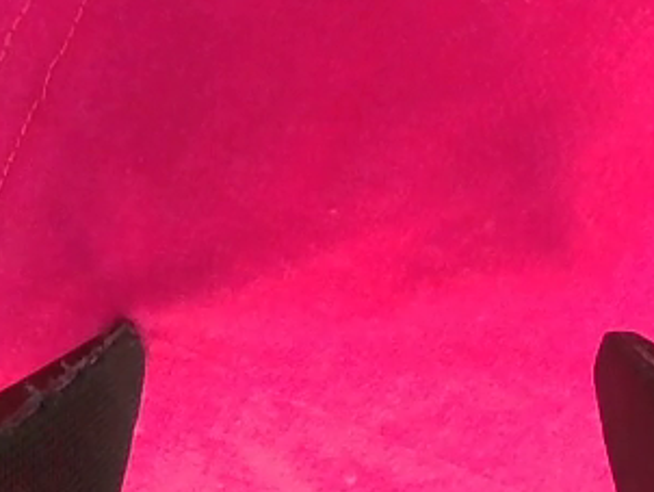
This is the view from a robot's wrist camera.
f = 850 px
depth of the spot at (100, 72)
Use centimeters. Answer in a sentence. The spot at (100, 72) appears at a camera distance of 13.0 centimeters.
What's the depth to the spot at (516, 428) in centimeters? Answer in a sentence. The range from the camera to the spot at (516, 428) is 16.9 centimeters.
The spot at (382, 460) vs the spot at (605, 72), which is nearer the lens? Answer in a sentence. Of the spot at (605, 72) and the spot at (382, 460), the one nearer the lens is the spot at (605, 72).
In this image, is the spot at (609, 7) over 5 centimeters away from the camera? yes
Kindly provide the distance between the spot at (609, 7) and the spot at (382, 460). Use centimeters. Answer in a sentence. The segment joining the spot at (609, 7) and the spot at (382, 460) has a length of 9.6 centimeters.
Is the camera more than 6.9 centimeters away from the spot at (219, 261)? yes
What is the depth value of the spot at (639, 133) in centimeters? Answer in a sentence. From where the picture was taken, the spot at (639, 133) is about 14.1 centimeters away.
